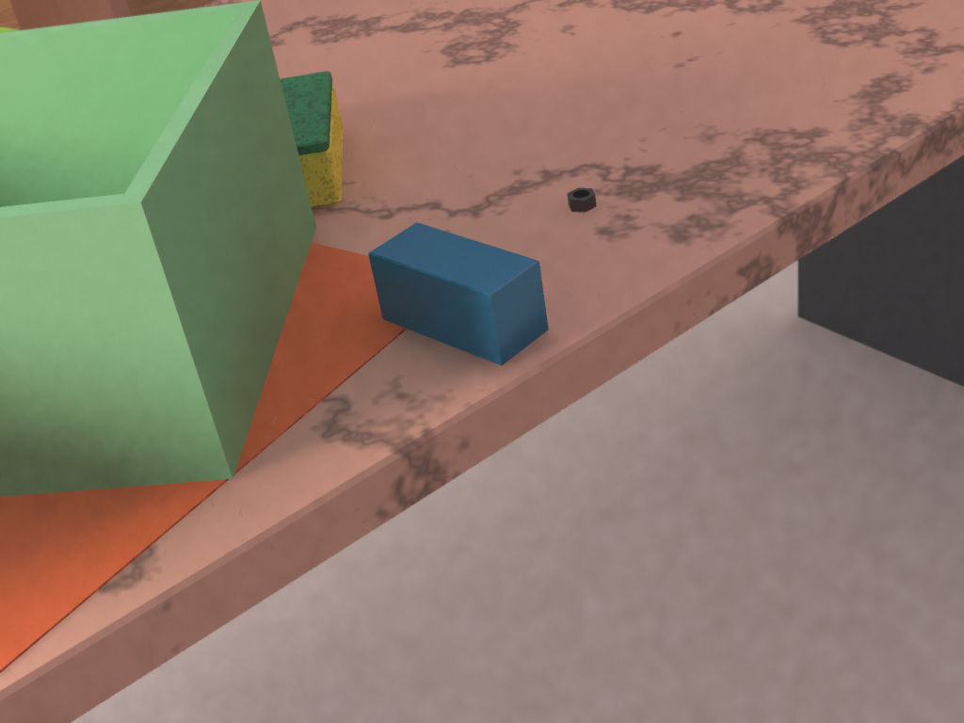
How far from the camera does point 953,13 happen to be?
2.496ft

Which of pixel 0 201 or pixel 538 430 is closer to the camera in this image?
pixel 0 201

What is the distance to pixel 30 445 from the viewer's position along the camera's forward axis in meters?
0.478

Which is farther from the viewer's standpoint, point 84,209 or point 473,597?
point 473,597

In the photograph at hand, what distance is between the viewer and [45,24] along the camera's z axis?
8.254 feet

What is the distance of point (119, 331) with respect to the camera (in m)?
0.445

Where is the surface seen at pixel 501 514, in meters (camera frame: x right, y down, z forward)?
(0.023, 0.181, 1.478)

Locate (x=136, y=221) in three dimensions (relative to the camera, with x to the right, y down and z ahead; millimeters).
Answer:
(-116, -47, 419)

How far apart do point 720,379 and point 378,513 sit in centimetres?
119.9

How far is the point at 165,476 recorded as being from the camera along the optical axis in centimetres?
48.3

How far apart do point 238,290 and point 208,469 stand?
7.6 cm

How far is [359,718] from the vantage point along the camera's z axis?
4.120ft

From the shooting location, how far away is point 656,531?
141.7cm

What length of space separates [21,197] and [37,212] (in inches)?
9.20

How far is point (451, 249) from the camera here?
0.533 meters

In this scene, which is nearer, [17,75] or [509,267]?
[509,267]

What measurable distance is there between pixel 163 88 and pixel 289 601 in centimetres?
90.7
